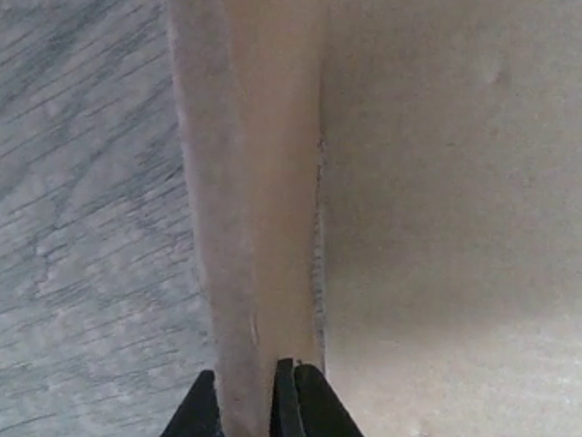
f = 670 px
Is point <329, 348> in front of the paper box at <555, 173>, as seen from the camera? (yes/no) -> no
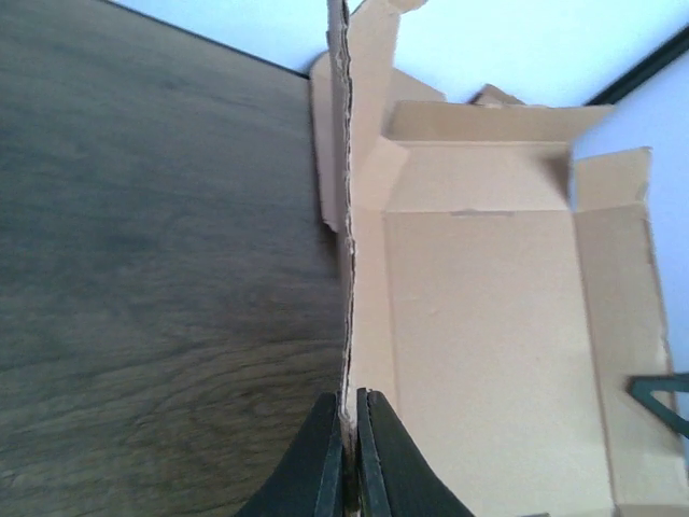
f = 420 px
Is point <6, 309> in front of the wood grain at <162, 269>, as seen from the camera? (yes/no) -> yes
